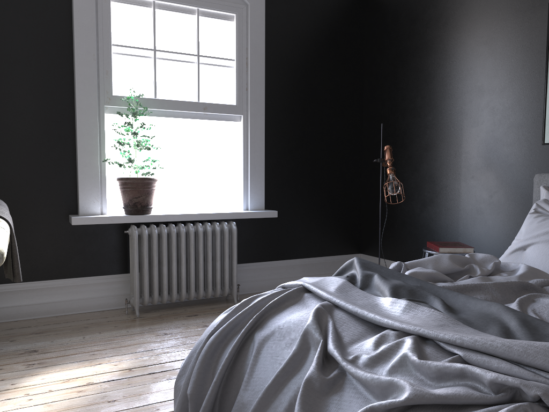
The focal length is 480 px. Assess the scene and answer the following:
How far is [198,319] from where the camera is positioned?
13.8ft

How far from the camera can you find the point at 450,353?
5.20 ft

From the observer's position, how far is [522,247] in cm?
312

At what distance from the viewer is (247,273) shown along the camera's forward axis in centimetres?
517

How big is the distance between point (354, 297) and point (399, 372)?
70 cm

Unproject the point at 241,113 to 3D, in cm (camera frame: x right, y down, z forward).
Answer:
(-34, -105, 491)

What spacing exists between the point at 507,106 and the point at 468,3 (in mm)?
1083

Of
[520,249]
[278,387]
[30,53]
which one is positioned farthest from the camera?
[30,53]

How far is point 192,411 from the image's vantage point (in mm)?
2110

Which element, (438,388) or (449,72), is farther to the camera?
(449,72)

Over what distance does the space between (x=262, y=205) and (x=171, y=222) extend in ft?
3.20

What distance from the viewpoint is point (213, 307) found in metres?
4.63

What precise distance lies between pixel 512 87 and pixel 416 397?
3480 mm

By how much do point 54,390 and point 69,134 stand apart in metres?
2.37

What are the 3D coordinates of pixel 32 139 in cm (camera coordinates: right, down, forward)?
(-211, -67, 415)

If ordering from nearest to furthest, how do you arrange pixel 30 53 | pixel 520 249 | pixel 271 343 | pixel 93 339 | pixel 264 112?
pixel 271 343, pixel 520 249, pixel 93 339, pixel 30 53, pixel 264 112

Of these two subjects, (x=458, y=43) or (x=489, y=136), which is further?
(x=458, y=43)

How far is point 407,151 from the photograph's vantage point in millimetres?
5108

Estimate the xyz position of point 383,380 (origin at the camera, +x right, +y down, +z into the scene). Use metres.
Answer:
(0.33, 0.50, 1.44)

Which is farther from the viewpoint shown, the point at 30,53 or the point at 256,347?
the point at 30,53

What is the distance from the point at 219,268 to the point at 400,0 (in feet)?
11.3

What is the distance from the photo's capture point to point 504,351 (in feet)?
4.71

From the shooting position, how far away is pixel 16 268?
300 centimetres
